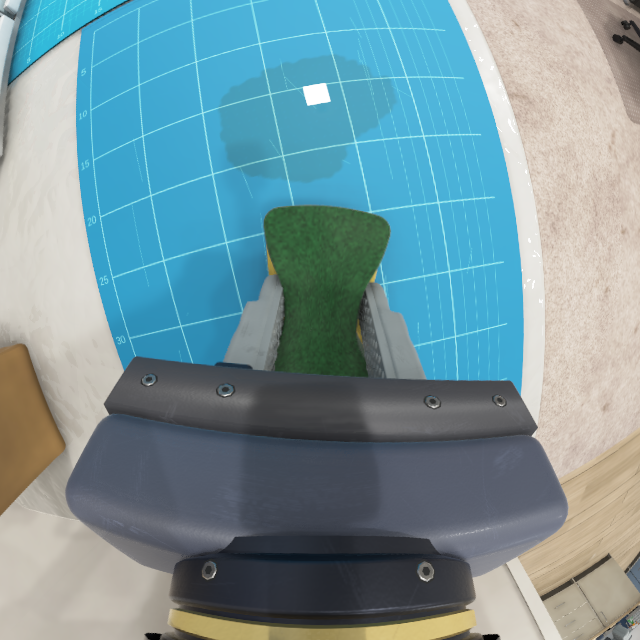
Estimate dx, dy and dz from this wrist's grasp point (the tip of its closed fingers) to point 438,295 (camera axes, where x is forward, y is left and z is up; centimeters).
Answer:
(5.1, -8.4, 0.5)

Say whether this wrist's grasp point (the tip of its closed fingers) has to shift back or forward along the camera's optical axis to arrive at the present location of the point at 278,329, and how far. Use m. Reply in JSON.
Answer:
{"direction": "back", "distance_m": 0.031}

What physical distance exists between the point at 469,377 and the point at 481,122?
0.20 m

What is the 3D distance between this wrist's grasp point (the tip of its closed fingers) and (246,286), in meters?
0.07

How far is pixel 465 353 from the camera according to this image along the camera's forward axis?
22.6 centimetres

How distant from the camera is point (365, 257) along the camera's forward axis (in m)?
0.14

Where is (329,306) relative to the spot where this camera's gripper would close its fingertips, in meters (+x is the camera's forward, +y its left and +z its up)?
(-0.011, -0.003, -0.006)

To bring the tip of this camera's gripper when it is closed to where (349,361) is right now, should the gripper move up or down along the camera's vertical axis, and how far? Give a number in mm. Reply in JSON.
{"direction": "down", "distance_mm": 34}

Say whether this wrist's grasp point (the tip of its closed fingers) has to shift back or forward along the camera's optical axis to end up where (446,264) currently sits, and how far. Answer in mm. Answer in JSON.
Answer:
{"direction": "forward", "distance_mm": 45}

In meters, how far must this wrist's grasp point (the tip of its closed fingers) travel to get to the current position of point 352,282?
0.02

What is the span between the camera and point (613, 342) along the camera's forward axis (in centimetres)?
104.3

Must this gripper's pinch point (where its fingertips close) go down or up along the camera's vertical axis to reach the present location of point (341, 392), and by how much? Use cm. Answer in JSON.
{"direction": "down", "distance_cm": 3.0}

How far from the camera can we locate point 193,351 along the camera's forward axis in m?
0.22

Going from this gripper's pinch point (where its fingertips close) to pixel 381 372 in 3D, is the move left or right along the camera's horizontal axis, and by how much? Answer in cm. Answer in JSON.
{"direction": "right", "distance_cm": 1.9}

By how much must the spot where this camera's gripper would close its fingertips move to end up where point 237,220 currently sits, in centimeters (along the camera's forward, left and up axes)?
(3.5, 5.7, 5.4)

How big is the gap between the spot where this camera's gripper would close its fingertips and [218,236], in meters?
0.09

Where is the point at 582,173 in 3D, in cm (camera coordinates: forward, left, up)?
(85.8, -107.6, 60.1)

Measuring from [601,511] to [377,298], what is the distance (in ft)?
9.78

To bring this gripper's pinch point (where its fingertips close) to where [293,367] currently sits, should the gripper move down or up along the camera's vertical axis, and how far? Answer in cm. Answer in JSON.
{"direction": "down", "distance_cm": 3.8}

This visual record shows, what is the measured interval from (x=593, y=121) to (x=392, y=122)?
59.06 inches
